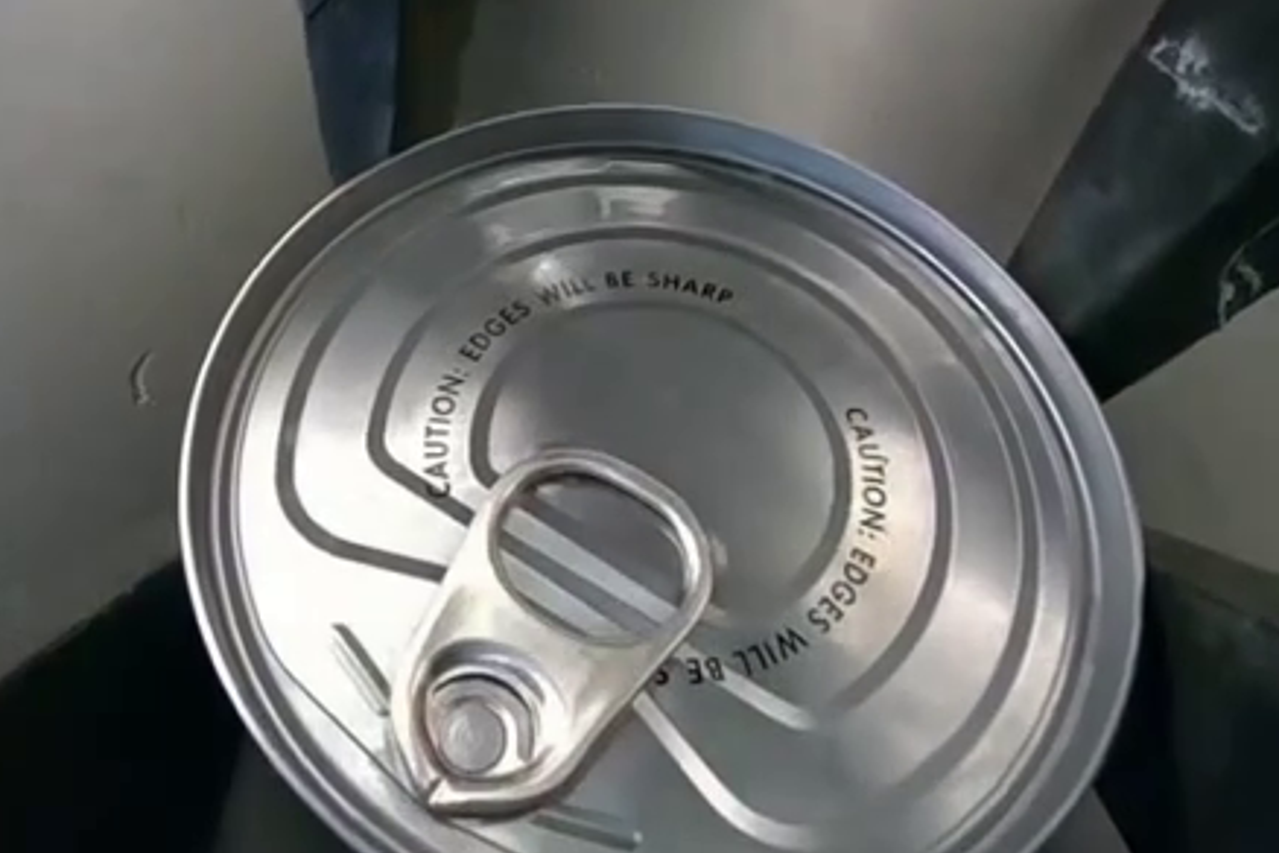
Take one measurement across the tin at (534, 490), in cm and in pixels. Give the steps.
Real size ~ 8.0 cm
Edge pixels: (182, 488), (1128, 495)
Apparent size = sqrt((1128 - 182)**2 + (495 - 488)**2) = 946 px
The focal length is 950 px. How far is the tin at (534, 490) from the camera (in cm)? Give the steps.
Depth = focal length * real size / apparent size = 950 * 8.0 / 946 = 8.0 cm
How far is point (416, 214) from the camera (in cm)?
9.2
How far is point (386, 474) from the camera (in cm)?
8.0
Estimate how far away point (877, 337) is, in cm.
8.5
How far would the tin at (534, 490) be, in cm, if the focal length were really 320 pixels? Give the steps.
Depth = focal length * real size / apparent size = 320 * 8.0 / 946 = 2.7 cm
